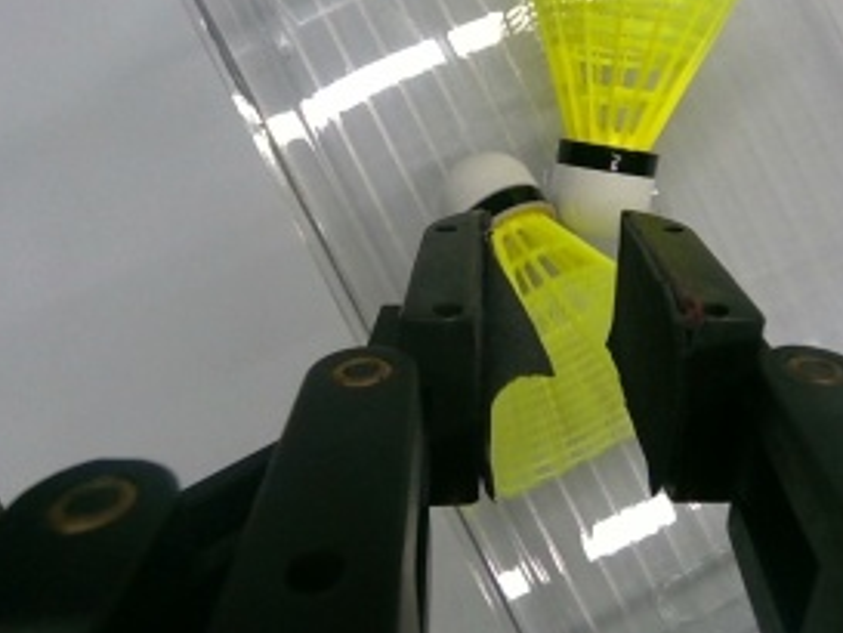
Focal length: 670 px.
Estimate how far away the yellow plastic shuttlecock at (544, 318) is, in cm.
18.1
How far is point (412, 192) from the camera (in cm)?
18.9
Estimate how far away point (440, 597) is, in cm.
18.8
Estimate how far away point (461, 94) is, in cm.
19.1
